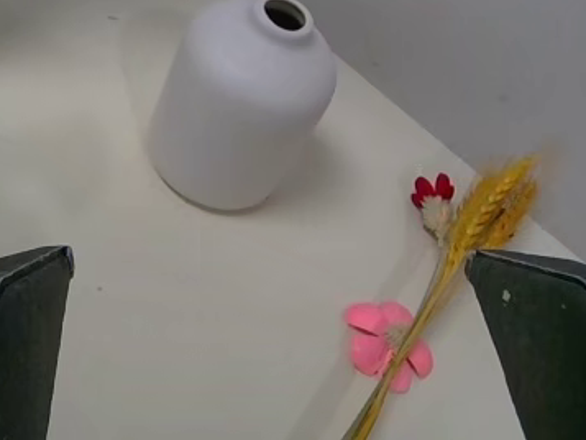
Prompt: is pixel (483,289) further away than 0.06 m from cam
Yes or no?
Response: yes

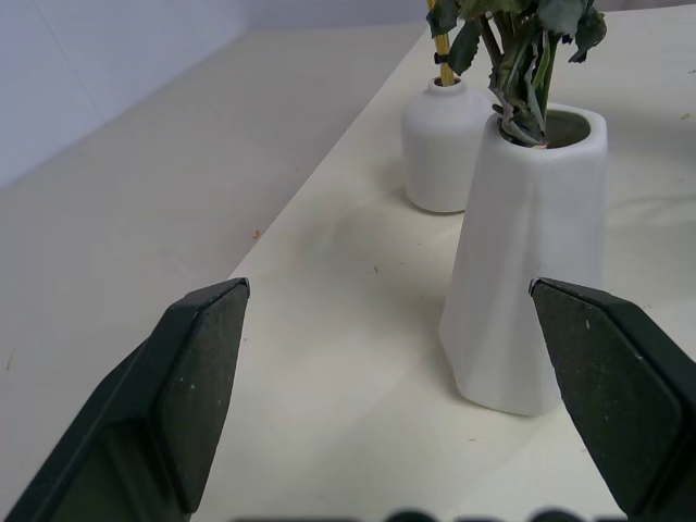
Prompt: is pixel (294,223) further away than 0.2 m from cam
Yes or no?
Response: yes

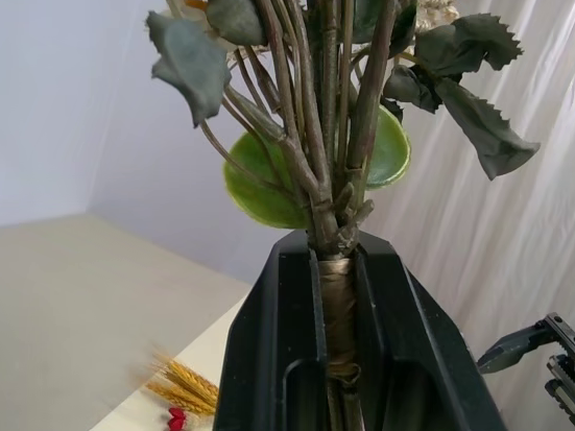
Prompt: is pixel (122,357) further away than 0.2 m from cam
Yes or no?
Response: yes

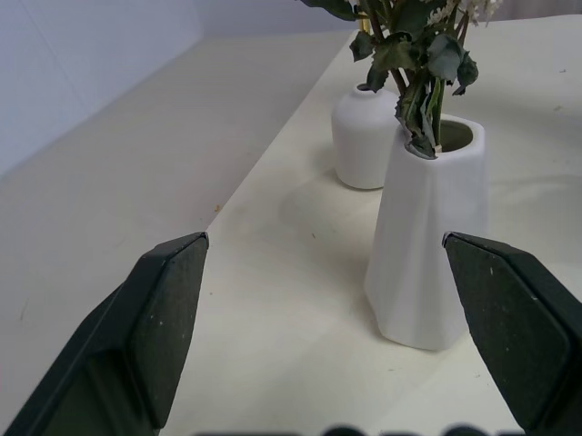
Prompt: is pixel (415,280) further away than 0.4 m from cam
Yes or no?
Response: no

